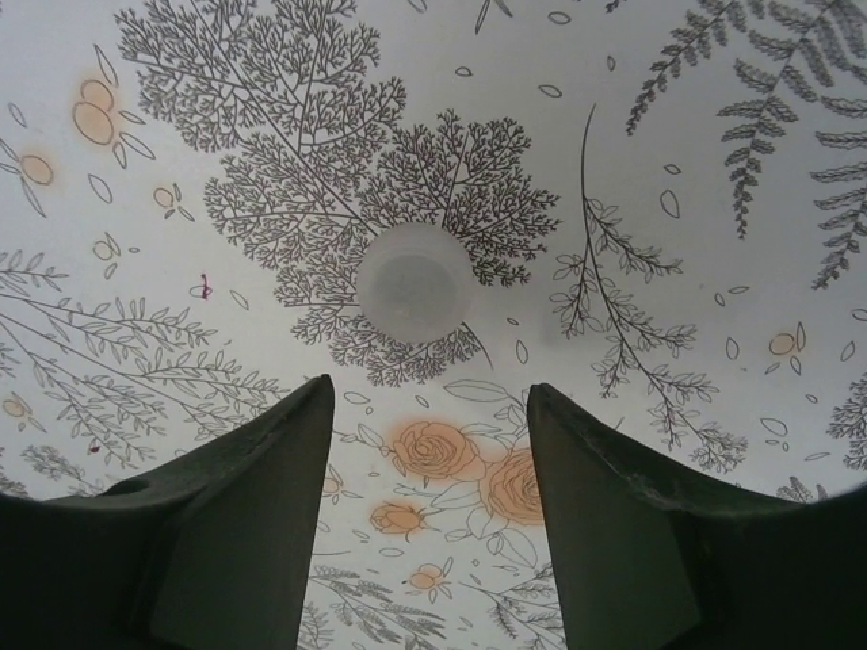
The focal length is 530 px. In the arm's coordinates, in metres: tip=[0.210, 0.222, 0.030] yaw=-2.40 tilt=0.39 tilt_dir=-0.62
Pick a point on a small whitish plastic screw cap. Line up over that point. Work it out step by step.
Small whitish plastic screw cap: pixel (416, 280)
Going straight down, the gripper lands at: (436, 352)
Gap right in the picture: about -0.005 m
Gap up in the picture: about 0.029 m
Picture right, in the arm's axes = (cos(yaw), sin(yaw)) = (cos(-2.40), sin(-2.40)) = (-0.737, -0.675)
Picture up, in the arm's axes = (-sin(yaw), cos(yaw)) = (0.675, -0.737)
Move = gap right * picture right + gap up * picture up = -0.005 * (-0.737, -0.675) + 0.029 * (0.675, -0.737) = (0.023, -0.018) m
New position = tip + move = (0.210, 0.222) + (0.023, -0.018) = (0.233, 0.204) m
Length of the move = sqrt(0.023^2 + (-0.018)^2) = 0.029 m
Already lined up (within 0.02 m)? 0.029 >= 0.02, so no
